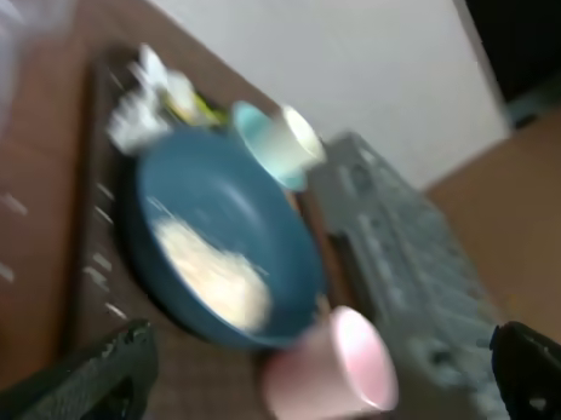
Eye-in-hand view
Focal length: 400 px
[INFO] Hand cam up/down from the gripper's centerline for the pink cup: down
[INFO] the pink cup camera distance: 0.274 m
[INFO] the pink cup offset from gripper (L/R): right: 0.003 m
